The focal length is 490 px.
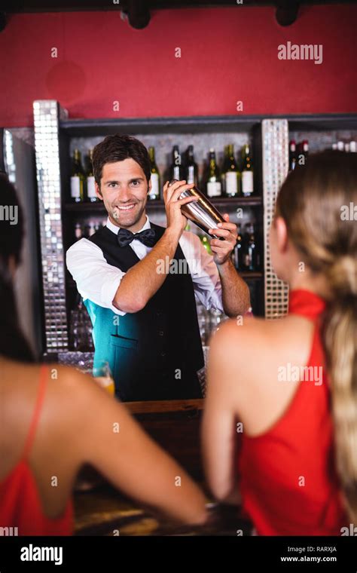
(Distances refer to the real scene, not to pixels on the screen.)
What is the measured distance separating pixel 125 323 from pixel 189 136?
199 cm

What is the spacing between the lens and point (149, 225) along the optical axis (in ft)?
7.00

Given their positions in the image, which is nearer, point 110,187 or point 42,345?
point 110,187

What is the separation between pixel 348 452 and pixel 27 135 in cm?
328

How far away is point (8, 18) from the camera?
11.4ft

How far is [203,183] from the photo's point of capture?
3.46 m

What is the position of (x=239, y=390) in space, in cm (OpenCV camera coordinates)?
(10, 18, 84)

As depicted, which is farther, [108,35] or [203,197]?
[108,35]

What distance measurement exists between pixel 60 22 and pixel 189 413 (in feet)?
10.4

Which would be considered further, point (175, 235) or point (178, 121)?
point (178, 121)

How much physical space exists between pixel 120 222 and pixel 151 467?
4.33ft

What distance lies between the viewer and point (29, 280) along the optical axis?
3.26 meters

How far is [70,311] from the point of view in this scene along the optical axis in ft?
10.7

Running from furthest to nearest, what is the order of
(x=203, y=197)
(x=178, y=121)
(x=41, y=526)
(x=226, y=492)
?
(x=178, y=121), (x=203, y=197), (x=226, y=492), (x=41, y=526)

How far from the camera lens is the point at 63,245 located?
10.4 feet

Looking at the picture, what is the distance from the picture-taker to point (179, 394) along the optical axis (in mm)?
1951

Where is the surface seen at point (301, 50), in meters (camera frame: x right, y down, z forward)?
(0.89, -1.70, 3.54)

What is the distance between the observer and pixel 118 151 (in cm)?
192

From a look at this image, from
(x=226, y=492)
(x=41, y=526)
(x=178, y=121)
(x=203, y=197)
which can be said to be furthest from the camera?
(x=178, y=121)

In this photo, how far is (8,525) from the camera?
792 millimetres

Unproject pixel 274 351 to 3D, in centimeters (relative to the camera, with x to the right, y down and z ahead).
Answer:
(16, 11, 82)

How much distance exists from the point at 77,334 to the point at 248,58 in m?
2.29

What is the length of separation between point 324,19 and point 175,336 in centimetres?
283
